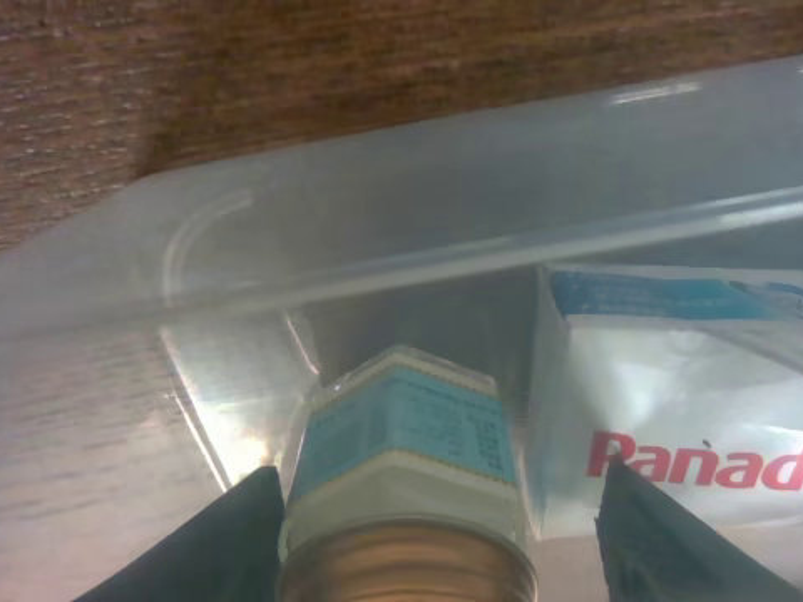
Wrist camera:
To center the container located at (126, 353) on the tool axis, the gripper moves 6.9 centimeters left and 1.1 centimeters up.
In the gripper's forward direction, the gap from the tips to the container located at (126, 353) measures 2.8 centimeters.
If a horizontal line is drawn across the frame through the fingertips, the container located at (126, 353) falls above it.
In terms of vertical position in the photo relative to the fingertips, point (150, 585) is further down.
